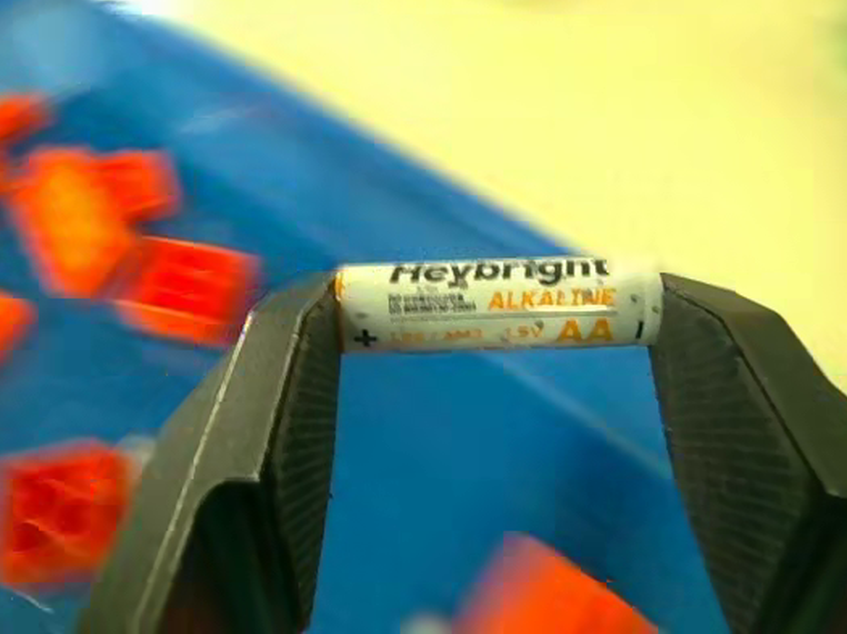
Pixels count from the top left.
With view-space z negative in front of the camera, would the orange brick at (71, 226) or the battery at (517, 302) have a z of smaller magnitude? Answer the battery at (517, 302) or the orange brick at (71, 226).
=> The battery
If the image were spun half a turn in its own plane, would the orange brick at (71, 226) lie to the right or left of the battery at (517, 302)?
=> Right
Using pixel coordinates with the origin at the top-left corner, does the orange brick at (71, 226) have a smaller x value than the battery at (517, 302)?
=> Yes
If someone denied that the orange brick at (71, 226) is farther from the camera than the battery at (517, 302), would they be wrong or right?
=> Wrong
